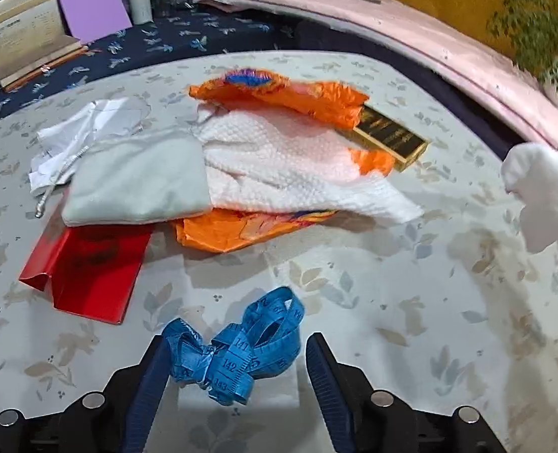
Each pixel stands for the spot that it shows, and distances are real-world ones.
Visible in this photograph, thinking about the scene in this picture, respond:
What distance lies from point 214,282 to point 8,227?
178 mm

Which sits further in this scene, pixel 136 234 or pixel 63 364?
pixel 136 234

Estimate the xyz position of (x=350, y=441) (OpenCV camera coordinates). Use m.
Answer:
(0.020, 0.053, 0.063)

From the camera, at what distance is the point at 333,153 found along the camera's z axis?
0.205 meters

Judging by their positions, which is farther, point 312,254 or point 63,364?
point 312,254

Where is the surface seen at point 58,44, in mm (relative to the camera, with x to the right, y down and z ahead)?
(-485, -450, 490)

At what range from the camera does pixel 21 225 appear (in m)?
0.175

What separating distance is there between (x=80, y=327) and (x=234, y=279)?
0.091m

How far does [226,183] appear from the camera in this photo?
0.174 metres

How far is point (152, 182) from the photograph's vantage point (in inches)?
5.73

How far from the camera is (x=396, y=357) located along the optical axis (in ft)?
0.471

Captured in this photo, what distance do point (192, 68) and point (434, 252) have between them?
1.138 feet

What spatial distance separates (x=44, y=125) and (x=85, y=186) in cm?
24.8

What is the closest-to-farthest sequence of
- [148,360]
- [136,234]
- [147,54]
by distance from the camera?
[148,360] → [136,234] → [147,54]

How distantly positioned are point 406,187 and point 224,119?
14.5cm

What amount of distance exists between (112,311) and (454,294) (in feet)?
0.668

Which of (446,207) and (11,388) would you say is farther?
(446,207)

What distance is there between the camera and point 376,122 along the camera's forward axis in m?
0.265

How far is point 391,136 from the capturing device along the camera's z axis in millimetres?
254

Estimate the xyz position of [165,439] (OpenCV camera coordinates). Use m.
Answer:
(-0.049, 0.096, 0.108)

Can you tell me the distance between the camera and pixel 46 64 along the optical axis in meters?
0.466

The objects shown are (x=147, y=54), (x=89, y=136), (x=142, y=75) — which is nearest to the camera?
(x=89, y=136)

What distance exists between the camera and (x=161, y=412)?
0.382ft
